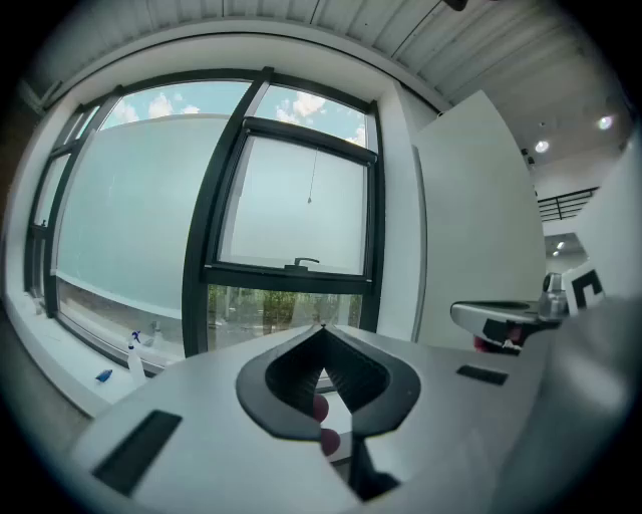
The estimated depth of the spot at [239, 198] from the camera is 0.695 m.
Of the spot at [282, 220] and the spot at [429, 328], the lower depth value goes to the spot at [429, 328].
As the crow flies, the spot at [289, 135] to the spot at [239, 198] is 0.449 m.
